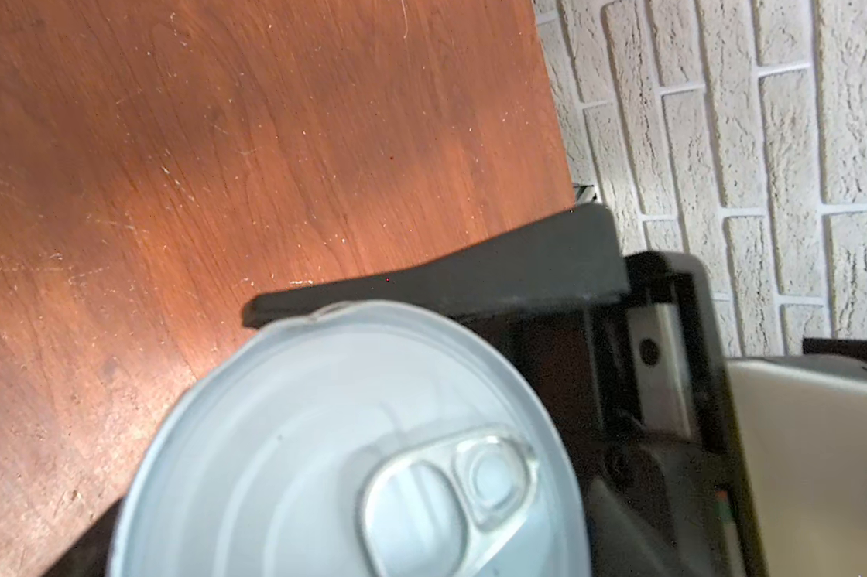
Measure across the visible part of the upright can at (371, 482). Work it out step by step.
Physical size ≈ 7.0 cm
Edge pixels: (133, 482), (574, 482)
Size in pixels = 574 - 133 = 441 px
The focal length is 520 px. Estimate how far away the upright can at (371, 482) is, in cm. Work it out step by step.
Distance from the camera = focal length * physical size / size in pixels = 520 * 7.0 / 441 = 8.3 cm
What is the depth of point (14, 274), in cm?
21.8
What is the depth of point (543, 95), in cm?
61.2
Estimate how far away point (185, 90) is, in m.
0.277
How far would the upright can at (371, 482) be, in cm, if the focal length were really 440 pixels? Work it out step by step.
Distance from the camera = focal length * physical size / size in pixels = 440 * 7.0 / 441 = 7.0 cm
